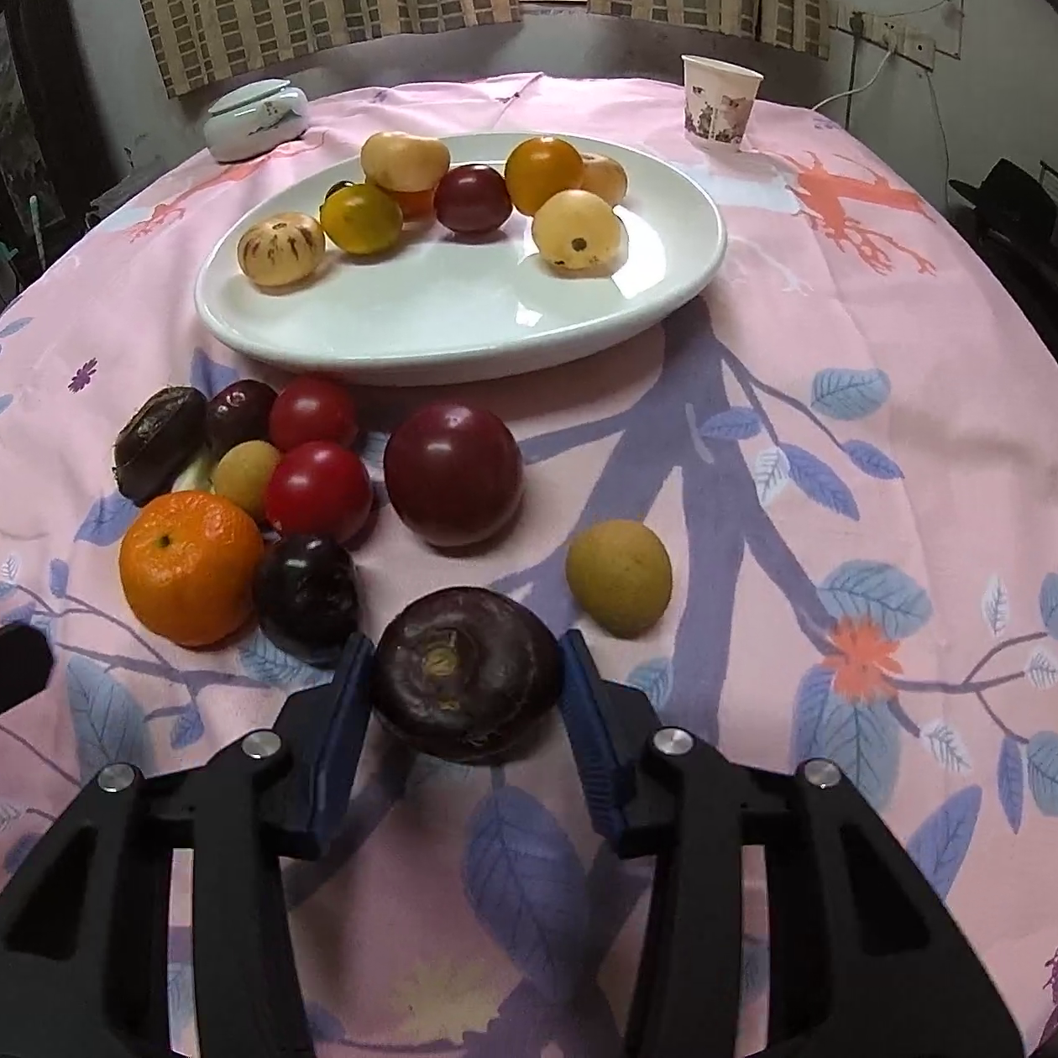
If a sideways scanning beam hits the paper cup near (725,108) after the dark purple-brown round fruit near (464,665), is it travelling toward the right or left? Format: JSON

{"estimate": "right"}

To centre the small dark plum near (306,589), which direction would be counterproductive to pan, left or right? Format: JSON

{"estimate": "right"}

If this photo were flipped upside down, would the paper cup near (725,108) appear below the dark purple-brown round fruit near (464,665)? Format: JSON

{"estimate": "yes"}

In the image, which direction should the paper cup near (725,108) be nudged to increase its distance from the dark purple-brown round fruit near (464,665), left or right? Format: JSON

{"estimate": "right"}

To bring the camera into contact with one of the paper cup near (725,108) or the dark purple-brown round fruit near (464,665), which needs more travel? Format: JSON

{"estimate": "the paper cup"}

